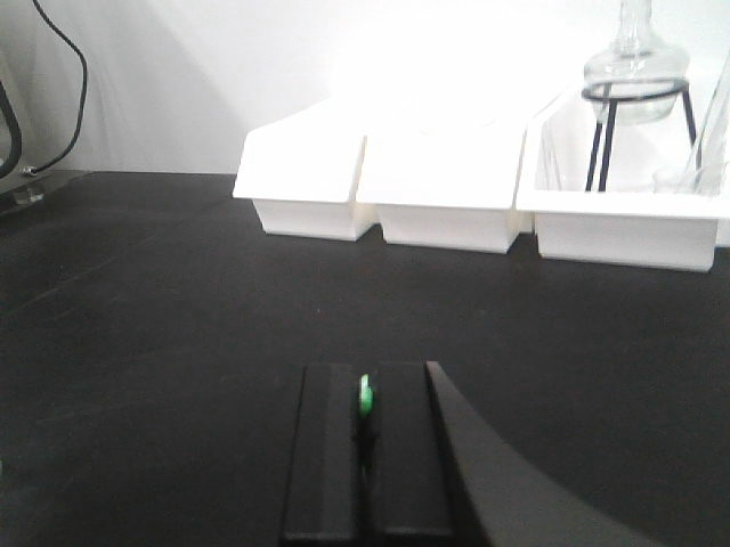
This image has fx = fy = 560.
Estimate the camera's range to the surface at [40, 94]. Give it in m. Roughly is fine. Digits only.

1.10

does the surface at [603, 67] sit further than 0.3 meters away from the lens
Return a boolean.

True

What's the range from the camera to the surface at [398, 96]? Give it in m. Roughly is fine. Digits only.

0.72

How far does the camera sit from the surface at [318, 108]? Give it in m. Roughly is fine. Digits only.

0.73

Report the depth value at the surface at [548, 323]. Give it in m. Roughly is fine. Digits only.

0.41

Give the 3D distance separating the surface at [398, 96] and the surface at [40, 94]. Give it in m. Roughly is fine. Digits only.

0.77

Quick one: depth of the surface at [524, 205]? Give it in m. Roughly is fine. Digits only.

0.46

